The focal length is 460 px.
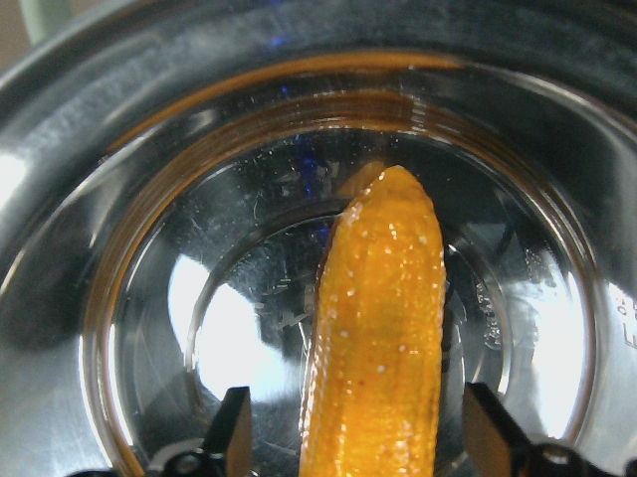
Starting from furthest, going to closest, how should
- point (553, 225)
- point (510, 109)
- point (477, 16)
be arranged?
1. point (553, 225)
2. point (510, 109)
3. point (477, 16)

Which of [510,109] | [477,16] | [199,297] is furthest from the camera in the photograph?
[199,297]

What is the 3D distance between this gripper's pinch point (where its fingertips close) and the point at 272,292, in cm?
5.8

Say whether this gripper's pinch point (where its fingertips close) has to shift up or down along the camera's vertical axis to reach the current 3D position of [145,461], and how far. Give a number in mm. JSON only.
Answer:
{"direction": "down", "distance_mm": 29}

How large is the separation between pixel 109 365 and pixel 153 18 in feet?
0.42

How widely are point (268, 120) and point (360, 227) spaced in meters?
0.05

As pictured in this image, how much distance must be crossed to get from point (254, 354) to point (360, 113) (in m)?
0.11

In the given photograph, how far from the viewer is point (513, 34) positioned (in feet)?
0.37

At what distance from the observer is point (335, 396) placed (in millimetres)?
153

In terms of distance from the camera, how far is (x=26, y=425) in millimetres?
142

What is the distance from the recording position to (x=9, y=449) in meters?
0.14

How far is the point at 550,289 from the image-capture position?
0.585ft

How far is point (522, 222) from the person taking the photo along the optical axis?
0.17m

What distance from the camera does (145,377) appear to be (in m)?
0.18

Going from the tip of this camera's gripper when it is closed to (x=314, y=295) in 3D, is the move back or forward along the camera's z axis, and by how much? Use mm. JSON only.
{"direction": "forward", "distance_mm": 30}

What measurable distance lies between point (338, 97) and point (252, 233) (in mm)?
65

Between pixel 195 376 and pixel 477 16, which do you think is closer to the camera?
pixel 477 16

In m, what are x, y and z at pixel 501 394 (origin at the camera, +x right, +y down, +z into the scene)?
(0.075, 0.068, 0.196)

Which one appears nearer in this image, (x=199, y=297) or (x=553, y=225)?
(x=553, y=225)

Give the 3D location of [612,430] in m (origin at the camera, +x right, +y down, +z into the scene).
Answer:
(0.107, 0.073, 0.170)

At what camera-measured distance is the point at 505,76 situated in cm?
12.5

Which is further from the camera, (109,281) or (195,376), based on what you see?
(195,376)

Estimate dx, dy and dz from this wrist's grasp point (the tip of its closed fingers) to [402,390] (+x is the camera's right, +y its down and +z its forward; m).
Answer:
(0.015, -0.009, -0.008)

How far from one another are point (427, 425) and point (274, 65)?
12.6cm

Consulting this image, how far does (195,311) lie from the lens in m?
0.19

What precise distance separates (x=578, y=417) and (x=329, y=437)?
101 mm

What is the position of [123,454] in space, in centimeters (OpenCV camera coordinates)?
(-7.6, 8.4, 17.4)
